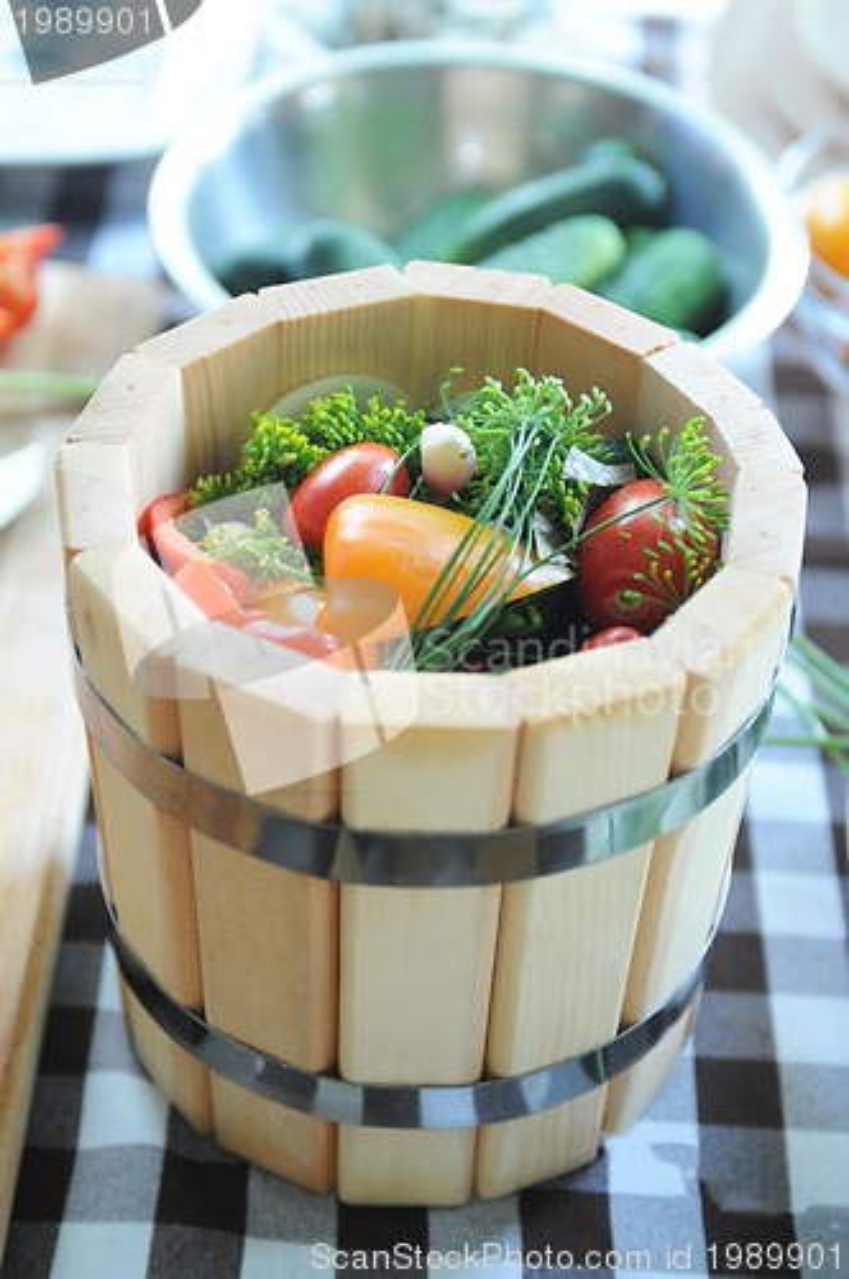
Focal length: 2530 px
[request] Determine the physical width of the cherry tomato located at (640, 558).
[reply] roughly 4.4 centimetres
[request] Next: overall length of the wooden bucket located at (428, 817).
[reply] It measures roughly 28.2 centimetres.
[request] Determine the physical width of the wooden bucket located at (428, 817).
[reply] The wooden bucket located at (428, 817): about 19.4 centimetres.
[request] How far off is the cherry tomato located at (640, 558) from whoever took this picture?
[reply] I'd say 76.6 centimetres.
